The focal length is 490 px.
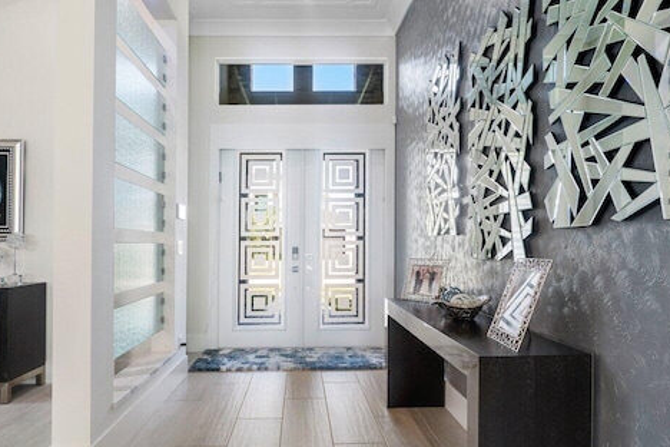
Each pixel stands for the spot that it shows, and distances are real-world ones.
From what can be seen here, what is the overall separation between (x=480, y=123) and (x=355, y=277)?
278 centimetres

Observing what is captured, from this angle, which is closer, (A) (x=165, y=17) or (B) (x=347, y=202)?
(A) (x=165, y=17)

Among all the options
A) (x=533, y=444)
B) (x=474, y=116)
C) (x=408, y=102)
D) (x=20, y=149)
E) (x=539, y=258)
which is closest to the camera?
(x=533, y=444)

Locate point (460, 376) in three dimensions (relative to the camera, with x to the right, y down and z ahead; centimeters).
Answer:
(75, 93, 300)

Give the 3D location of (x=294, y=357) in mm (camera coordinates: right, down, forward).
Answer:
(-394, 1276, 4599)

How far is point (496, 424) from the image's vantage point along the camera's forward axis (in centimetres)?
164

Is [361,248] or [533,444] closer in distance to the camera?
[533,444]

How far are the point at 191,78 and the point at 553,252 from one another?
4203 mm

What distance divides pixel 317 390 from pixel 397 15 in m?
3.54

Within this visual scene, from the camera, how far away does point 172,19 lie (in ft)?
12.8

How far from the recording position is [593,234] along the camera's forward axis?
1728 mm

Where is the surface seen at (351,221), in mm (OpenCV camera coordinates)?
(165, -19, 5200)

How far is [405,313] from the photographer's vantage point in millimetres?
2806

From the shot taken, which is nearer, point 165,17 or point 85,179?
point 85,179

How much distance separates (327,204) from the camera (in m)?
5.18

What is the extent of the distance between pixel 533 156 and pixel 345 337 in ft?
11.2

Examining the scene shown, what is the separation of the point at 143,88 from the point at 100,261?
1.49m

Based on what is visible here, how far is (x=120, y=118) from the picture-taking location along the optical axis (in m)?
2.81

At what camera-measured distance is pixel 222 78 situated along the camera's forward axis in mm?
5131

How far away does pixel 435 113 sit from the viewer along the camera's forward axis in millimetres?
3565

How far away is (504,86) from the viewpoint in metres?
2.39

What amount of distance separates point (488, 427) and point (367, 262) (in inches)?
140

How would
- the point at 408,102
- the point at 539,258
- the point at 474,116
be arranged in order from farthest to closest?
the point at 408,102
the point at 474,116
the point at 539,258
